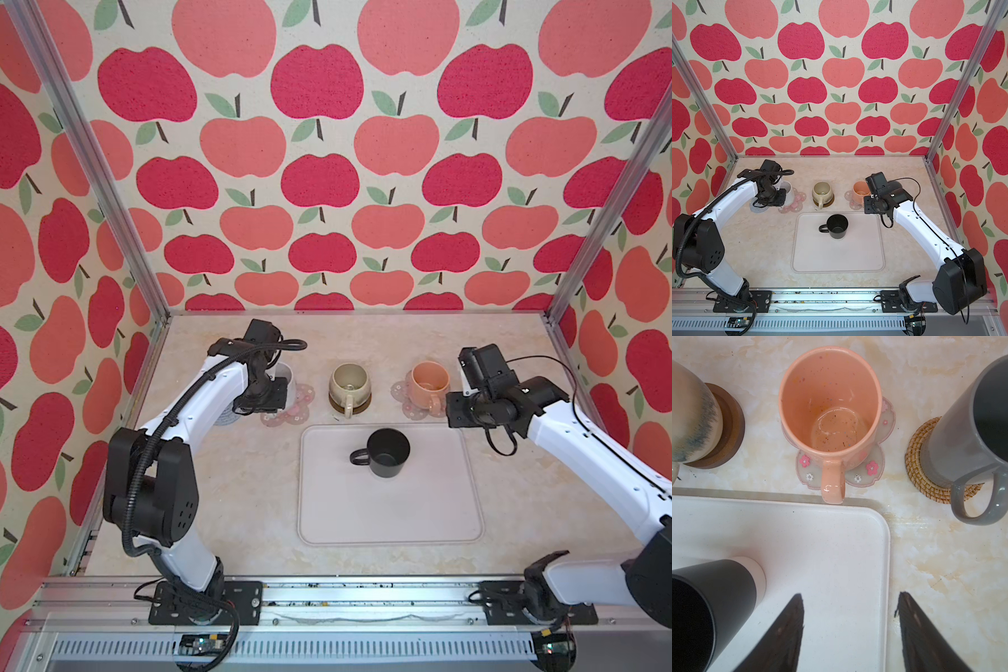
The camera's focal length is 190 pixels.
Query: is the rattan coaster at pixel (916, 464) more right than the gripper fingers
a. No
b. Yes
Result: b
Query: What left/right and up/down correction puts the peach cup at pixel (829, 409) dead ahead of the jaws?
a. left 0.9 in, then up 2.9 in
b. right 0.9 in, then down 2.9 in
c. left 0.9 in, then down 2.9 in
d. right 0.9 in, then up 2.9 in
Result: a
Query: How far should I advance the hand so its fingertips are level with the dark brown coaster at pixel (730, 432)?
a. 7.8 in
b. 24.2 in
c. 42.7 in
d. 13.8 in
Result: a
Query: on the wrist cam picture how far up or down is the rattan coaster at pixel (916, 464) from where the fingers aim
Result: Up 0.5 in
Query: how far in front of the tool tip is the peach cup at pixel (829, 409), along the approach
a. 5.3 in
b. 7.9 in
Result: b
